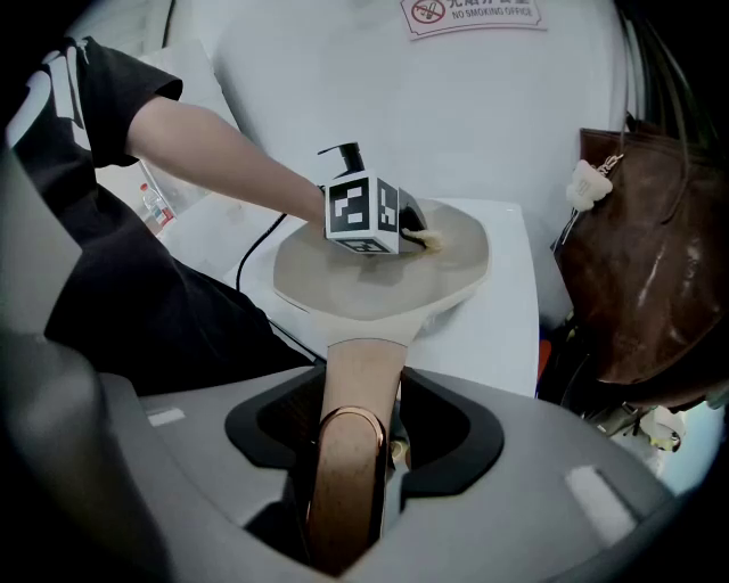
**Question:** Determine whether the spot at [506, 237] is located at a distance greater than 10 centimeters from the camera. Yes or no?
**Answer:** Yes

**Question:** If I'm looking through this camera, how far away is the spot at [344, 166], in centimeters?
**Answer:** It's roughly 45.0 centimeters from the lens.

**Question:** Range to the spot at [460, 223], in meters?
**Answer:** I'd say 0.253 meters.

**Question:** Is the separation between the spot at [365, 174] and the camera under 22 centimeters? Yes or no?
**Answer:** Yes

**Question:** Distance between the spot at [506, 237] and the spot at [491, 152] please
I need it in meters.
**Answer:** ~0.191 meters

